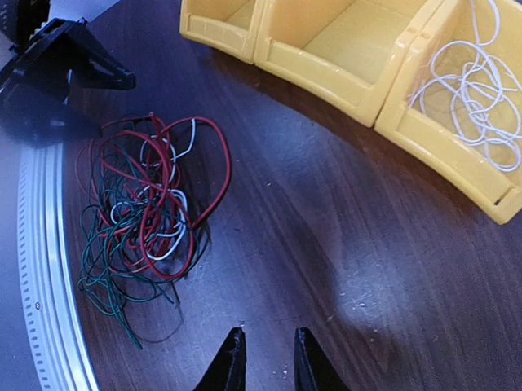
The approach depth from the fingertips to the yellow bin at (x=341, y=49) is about 21.6 cm.
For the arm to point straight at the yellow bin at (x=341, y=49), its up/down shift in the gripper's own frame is 12.1 cm up.
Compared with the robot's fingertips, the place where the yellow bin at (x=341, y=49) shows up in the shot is higher.
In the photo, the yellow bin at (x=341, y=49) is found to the right of the gripper.
